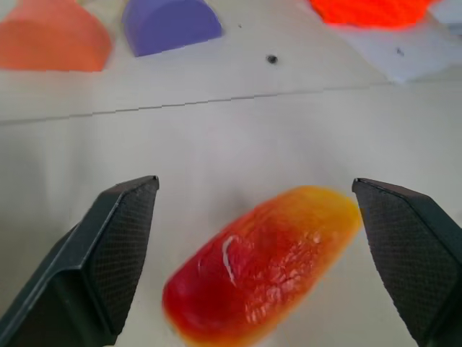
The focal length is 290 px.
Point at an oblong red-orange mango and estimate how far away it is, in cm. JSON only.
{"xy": [227, 298], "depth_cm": 11.9}
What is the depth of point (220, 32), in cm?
30.9
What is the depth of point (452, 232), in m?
0.064
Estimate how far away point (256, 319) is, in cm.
11.9
